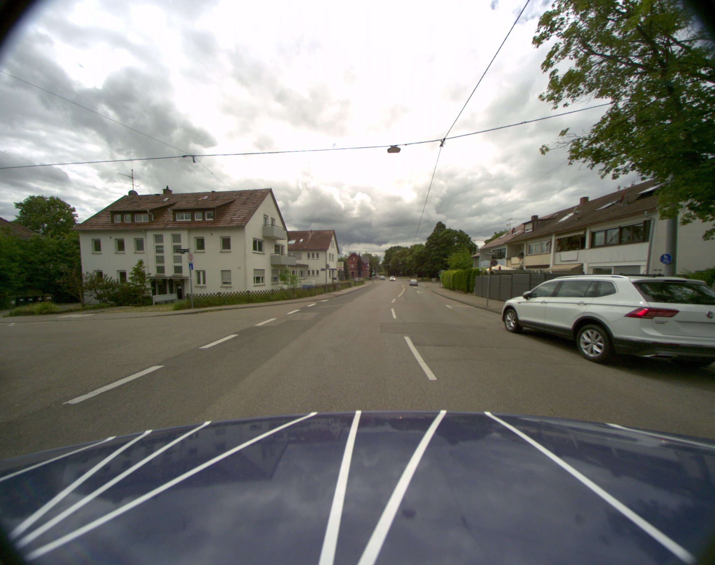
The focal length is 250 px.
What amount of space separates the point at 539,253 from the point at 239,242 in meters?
29.0

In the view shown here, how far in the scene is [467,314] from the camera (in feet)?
35.6

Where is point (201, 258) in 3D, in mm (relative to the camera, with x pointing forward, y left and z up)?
(22563, 14143, 2376)

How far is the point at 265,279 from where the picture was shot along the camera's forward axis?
25472 millimetres

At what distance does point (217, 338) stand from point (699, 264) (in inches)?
977

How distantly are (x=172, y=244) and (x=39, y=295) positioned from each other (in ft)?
46.4

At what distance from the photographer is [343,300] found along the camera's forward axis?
19.1 m

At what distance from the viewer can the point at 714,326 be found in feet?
12.5

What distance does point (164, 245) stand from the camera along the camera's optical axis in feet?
74.5

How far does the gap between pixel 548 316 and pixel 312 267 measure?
42.4m

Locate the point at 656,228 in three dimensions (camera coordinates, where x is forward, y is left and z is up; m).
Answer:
(14.40, -17.05, 3.28)

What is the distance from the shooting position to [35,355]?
6.93 m

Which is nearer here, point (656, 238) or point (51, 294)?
point (656, 238)

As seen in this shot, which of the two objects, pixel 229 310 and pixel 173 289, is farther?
pixel 173 289

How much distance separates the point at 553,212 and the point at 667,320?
119 feet

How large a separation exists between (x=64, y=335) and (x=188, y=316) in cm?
470

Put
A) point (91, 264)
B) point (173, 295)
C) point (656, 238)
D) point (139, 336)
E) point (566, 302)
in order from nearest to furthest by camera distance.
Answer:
1. point (566, 302)
2. point (139, 336)
3. point (656, 238)
4. point (173, 295)
5. point (91, 264)

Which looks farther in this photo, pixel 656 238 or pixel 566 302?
pixel 656 238

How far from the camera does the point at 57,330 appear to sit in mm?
10480

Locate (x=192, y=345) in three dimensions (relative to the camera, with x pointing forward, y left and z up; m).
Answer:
(7.23, 4.80, -1.72)

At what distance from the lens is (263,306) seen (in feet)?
52.4

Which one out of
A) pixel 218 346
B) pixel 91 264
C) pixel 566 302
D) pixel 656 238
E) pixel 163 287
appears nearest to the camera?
pixel 566 302

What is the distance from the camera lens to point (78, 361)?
6161mm
